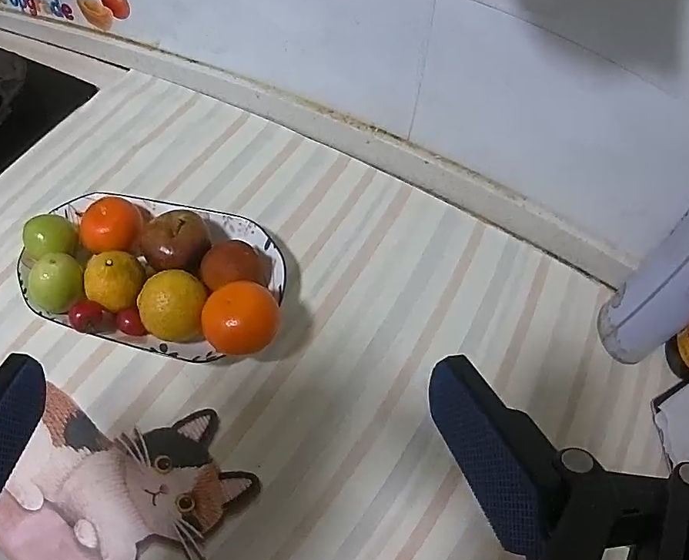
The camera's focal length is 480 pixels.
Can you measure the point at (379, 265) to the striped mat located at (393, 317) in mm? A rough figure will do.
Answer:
Roughly 58 mm in a straight line.
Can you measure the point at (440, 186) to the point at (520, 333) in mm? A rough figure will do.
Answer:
Roughly 183 mm in a straight line.
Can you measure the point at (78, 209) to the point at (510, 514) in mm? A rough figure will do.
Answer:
Roughly 503 mm in a straight line.
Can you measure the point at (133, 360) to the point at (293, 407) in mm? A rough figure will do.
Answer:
Roughly 152 mm in a straight line.
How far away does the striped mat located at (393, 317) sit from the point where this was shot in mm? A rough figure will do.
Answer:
Looks like 453 mm.
